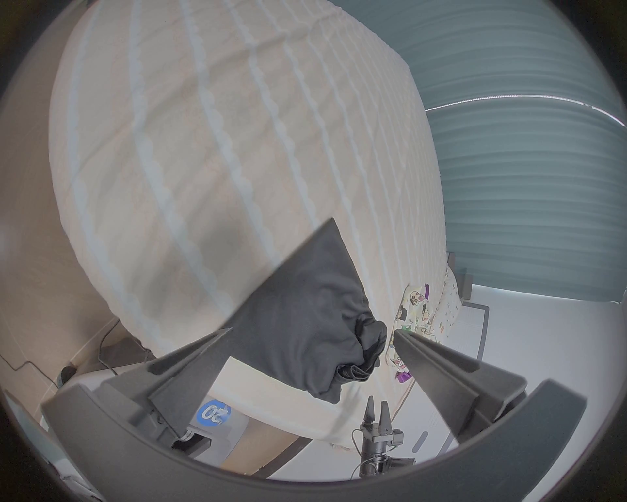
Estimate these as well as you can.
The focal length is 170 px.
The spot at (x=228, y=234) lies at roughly 15.8 cm from the camera.
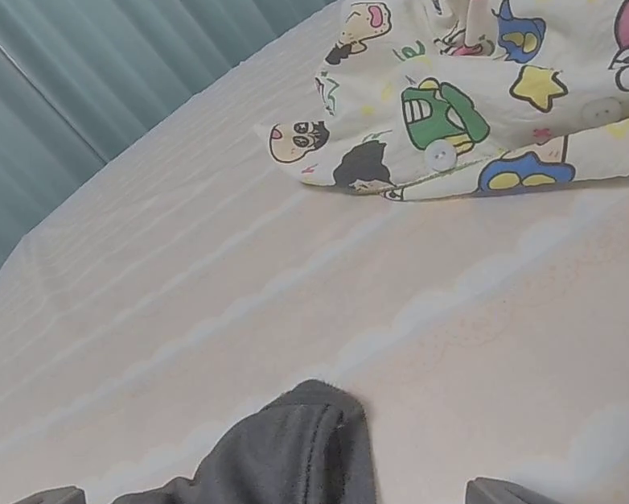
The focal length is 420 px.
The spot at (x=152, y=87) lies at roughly 136.2 cm from the camera.
